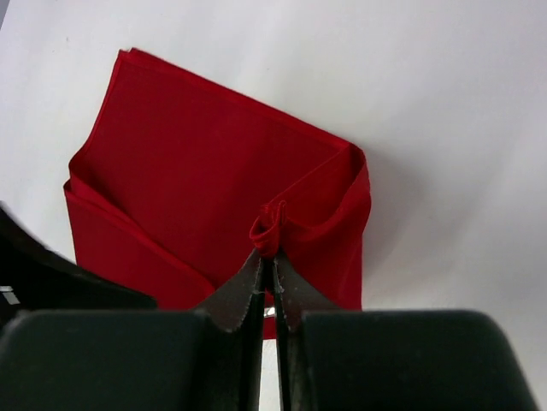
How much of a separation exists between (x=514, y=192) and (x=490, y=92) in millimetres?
65

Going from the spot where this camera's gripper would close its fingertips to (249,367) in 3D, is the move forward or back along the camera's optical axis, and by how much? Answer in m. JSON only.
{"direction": "back", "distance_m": 0.096}

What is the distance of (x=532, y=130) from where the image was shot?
0.198 m

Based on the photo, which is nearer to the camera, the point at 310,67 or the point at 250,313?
the point at 250,313

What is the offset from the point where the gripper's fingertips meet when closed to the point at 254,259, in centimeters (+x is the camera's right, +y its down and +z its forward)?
(-0.5, 0.0, -2.0)

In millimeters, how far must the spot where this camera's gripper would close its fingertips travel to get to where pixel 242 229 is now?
139

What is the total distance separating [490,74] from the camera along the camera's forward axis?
211 millimetres

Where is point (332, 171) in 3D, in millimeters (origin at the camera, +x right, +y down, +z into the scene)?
(42, -24, 232)

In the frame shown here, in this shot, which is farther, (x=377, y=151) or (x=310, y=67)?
(x=310, y=67)

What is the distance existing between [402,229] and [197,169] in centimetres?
18.9

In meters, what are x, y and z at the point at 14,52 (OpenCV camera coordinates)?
(-0.389, -0.233, 0.502)

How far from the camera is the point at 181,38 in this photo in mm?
342

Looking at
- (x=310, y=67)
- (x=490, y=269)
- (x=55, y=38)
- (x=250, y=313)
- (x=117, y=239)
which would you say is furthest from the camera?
(x=55, y=38)

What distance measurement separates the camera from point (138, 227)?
34.6cm

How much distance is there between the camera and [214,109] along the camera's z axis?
1.022 ft

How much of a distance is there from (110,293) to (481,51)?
29.1 centimetres

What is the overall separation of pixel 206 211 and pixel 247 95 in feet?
0.363

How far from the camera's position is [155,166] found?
1.122 feet

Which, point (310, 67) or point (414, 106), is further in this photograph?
point (310, 67)

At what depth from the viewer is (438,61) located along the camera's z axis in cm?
22.6

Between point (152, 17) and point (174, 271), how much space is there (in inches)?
10.93

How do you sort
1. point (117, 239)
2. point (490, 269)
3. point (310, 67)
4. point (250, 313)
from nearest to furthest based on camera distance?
point (250, 313) → point (490, 269) → point (310, 67) → point (117, 239)

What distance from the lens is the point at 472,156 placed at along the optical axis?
212 mm

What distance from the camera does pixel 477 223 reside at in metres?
0.208

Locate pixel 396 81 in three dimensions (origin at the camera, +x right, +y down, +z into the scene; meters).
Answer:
(0.089, -0.089, 0.238)

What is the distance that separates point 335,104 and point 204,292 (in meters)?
0.194

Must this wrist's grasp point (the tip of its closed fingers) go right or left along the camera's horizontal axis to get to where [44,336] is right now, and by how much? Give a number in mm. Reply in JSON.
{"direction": "left", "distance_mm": 21}
